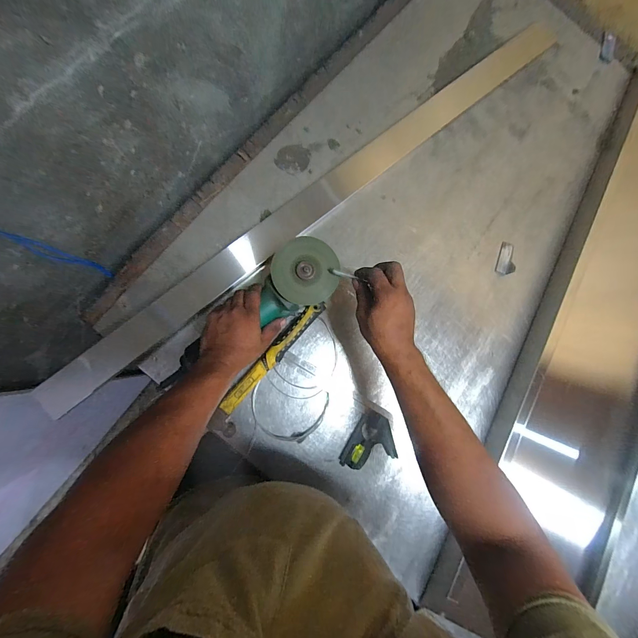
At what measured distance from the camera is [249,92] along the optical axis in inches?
21.91

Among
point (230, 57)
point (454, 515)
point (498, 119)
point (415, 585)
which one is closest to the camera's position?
point (454, 515)

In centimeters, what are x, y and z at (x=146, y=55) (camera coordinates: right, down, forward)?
(-20.5, -31.3, 36.6)

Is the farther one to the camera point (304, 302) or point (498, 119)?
point (498, 119)

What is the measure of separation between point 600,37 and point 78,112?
41.15 inches

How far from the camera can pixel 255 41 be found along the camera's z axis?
48.4 centimetres

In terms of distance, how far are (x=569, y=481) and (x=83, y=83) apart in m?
0.977

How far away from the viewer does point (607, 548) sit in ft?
1.831

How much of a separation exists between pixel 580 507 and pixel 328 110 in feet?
2.941

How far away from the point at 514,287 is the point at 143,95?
26.81 inches

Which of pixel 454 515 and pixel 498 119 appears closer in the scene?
pixel 454 515

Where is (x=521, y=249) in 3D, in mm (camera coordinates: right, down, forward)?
(400, -138, 608)

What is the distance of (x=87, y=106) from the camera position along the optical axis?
0.348 m

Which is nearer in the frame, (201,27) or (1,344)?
(201,27)

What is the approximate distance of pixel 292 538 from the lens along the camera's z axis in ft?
0.889

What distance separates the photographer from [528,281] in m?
0.606

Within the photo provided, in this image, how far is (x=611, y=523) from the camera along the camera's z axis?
561 millimetres

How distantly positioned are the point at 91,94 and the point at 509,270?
27.29 inches

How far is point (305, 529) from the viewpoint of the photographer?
288 millimetres

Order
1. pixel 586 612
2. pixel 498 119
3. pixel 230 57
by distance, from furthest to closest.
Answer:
pixel 498 119 > pixel 230 57 > pixel 586 612

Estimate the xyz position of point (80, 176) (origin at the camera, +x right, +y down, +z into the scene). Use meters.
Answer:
(-0.311, -0.186, 0.401)

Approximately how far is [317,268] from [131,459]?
12.71 inches

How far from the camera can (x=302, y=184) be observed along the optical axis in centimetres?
57.1
